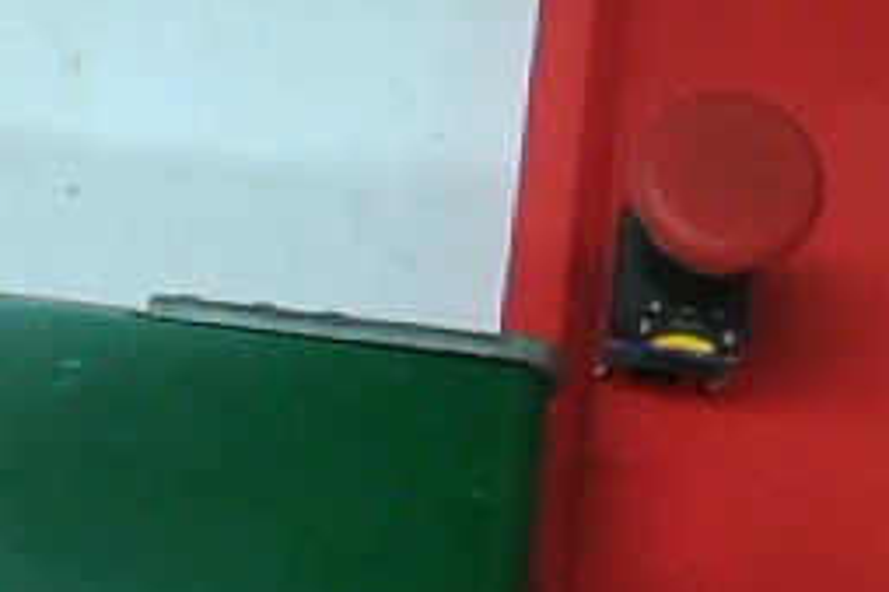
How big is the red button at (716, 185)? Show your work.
True span ≈ 3.6 cm
Edge pixels: (631, 185), (820, 185)
Apparent span = 820 − 631 = 189 px
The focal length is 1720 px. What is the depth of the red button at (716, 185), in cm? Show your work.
Depth = focal length × true span ÷ apparent span = 1720 × 3.6 ÷ 189 = 32.8 cm
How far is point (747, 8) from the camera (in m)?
0.434
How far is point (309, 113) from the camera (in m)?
0.421
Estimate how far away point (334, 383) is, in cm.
32.2
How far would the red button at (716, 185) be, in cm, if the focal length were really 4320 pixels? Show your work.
Depth = focal length × true span ÷ apparent span = 4320 × 3.6 ÷ 189 = 82.3 cm
